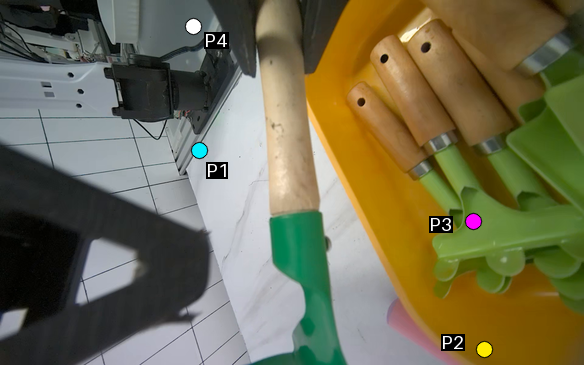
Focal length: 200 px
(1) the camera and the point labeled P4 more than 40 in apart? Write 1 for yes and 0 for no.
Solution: 0
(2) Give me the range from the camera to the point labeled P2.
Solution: 4.6 in
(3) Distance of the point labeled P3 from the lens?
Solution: 5.0 in
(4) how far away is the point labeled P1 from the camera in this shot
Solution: 19.9 in
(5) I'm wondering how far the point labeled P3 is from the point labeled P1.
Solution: 20.2 in
